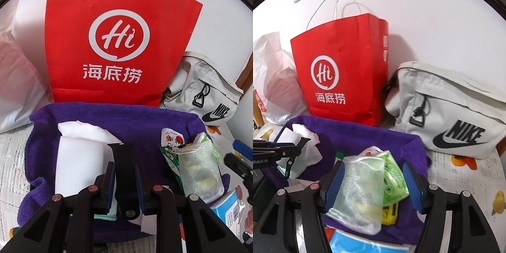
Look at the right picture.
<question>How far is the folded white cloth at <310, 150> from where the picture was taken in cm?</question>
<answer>22</answer>
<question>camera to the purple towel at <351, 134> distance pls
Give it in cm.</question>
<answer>28</answer>
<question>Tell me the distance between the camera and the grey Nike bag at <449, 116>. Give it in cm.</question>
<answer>20</answer>
